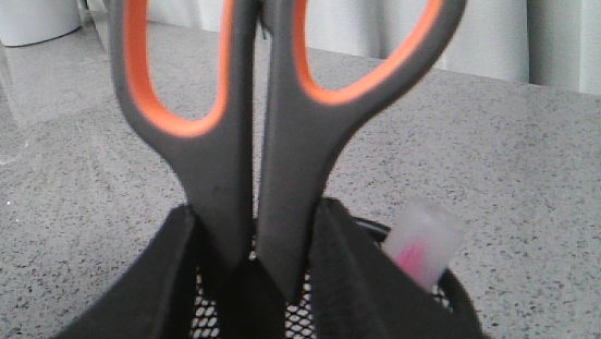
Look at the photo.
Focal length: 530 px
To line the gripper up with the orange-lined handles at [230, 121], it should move 0.006 m left and 0.033 m up.
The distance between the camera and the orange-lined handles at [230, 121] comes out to 0.097 m.
